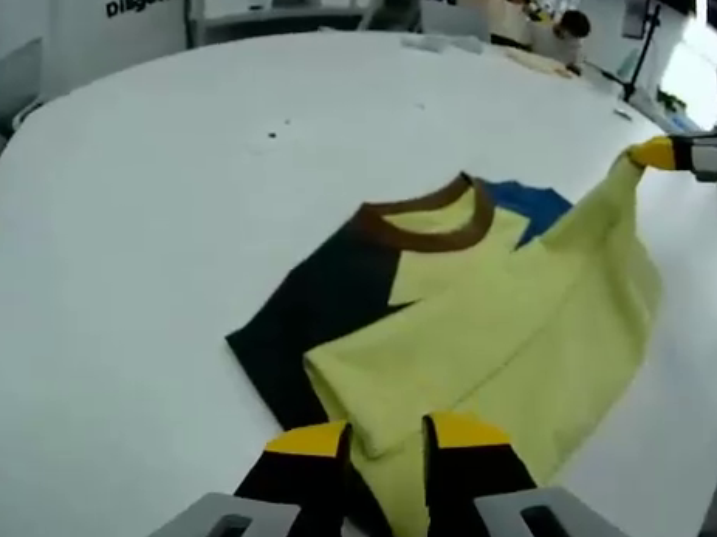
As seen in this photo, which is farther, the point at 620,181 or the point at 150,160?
the point at 150,160

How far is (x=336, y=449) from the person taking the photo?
3.38 inches

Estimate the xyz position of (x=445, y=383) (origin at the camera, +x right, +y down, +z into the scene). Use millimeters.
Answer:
(47, 63, 168)

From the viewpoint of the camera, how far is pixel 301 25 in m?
1.936

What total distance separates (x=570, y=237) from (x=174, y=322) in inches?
12.56

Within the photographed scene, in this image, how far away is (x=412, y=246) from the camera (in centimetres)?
23.7

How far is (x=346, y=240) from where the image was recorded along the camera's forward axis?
0.766 ft

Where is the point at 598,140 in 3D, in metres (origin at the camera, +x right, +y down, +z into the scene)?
(0.500, -0.272, 0.517)

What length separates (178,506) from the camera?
0.114 metres

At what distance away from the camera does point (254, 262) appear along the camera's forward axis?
8.59 inches

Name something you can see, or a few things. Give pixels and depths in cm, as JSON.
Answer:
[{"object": "brown collar", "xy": [415, 220], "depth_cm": 25.6}, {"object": "white table", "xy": [120, 253], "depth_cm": 20.9}, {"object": "blue sleeve", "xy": [531, 206], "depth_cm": 29.1}, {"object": "black sleeve", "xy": [298, 324], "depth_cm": 18.7}]

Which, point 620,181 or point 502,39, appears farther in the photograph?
point 502,39

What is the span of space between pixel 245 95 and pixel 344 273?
13.88 inches

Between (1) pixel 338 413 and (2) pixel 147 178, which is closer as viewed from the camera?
(1) pixel 338 413

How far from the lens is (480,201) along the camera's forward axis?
0.931ft

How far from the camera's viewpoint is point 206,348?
174 millimetres

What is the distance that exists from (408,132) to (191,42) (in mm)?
2267

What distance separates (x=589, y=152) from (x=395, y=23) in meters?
1.572
